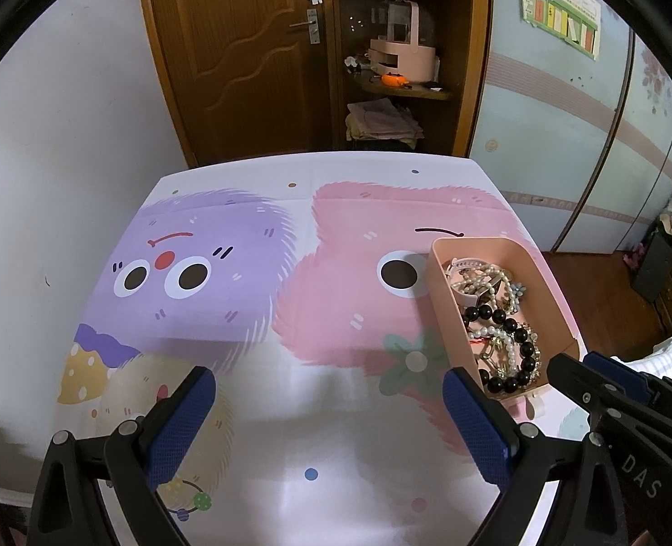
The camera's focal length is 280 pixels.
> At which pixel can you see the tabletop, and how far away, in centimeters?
(282, 392), 23 centimeters
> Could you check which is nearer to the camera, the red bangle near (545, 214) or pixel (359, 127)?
not in view
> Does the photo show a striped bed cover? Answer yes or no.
no
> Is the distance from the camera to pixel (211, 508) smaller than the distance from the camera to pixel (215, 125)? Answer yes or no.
yes
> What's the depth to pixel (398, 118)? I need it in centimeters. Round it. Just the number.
108
